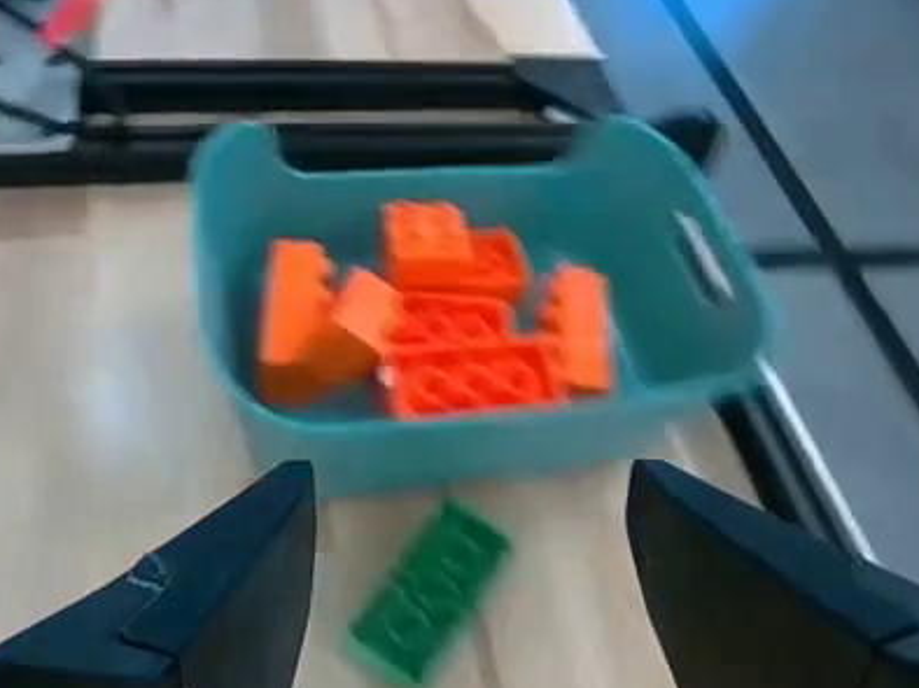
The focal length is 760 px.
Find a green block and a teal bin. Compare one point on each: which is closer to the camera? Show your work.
Green block: pixel (428, 591), depth ≈ 26.3 cm
Teal bin: pixel (700, 283), depth ≈ 31.7 cm
Comparison: 26.3 < 31.7
Closer: green block
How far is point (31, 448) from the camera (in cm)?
29.1
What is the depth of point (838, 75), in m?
2.227
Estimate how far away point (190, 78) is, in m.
0.397
